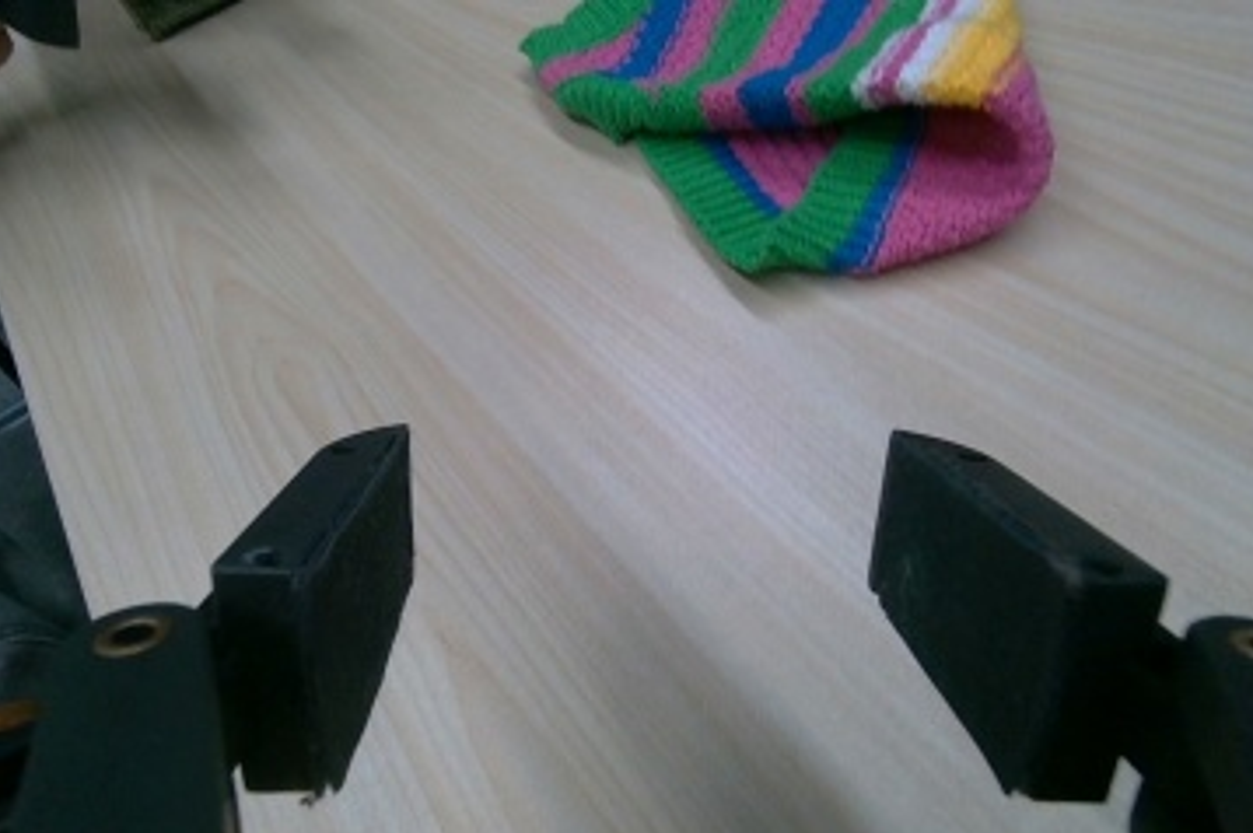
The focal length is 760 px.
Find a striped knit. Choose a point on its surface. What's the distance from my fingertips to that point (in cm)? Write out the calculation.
Where the fingertips would meet: pixel (629, 464), depth ≈ 11.2 cm
Striped knit: pixel (834, 124), depth ≈ 21.5 cm
Ahead = object depth - fingertip depth = 21.5 - 11.2 = 10.3 cm
Right of the fingertips ≈ 6.6 cm
Down from the fingertips ≈ -9.0 cm
Distance = √(ahead² + right² + down²) = √(10.3² + 6.6² + (-9.0)²) = 15.2 cm
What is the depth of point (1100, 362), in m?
0.164
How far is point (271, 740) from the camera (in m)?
0.069
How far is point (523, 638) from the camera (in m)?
0.157
